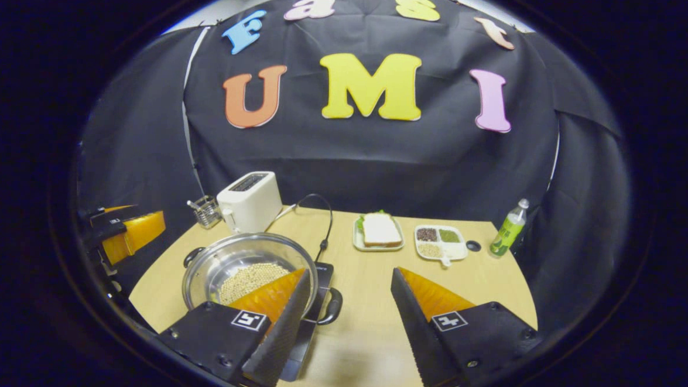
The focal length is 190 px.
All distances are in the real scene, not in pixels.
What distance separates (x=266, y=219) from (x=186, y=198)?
44.3 cm

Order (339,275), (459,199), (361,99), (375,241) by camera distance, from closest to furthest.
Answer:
1. (339,275)
2. (375,241)
3. (361,99)
4. (459,199)

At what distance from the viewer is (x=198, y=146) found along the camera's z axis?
702 mm

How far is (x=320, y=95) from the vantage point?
2.032ft

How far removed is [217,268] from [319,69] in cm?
77.8

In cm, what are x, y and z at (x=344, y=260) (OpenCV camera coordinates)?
(-0.1, 20.1, 47.2)

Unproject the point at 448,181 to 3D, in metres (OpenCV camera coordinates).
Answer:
(0.418, -0.057, 0.680)

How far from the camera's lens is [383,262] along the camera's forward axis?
0.464 meters

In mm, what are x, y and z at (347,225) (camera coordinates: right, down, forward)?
(11, 121, 620)

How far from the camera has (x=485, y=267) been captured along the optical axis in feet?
1.283

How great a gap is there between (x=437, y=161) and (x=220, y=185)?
986 millimetres

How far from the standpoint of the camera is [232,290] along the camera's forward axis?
274 mm

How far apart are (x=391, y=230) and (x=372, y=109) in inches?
18.78

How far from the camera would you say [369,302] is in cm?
34.7

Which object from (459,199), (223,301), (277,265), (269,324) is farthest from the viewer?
(459,199)

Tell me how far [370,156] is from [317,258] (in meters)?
0.453

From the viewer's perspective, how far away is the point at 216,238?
49.8 centimetres

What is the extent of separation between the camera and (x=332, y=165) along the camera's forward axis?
73.0 centimetres

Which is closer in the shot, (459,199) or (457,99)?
(457,99)

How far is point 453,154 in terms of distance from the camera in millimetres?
628

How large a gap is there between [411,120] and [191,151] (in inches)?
39.59

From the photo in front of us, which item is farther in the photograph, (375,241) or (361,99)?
(361,99)

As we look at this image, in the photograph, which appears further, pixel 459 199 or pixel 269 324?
pixel 459 199
